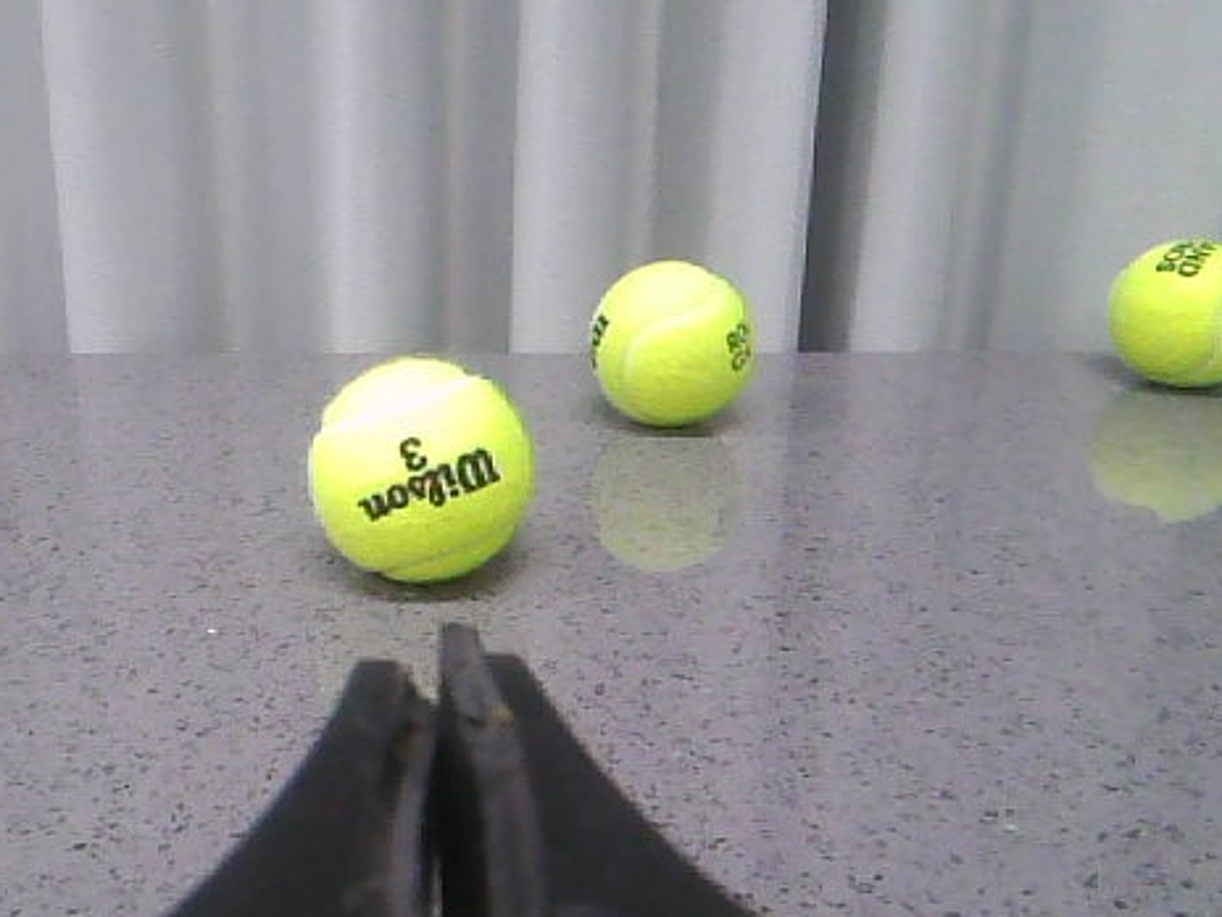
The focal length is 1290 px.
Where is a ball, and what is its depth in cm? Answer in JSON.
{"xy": [420, 459], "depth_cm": 36.4}
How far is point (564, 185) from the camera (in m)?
0.640
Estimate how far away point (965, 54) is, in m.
0.626
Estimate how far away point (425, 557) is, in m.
0.373
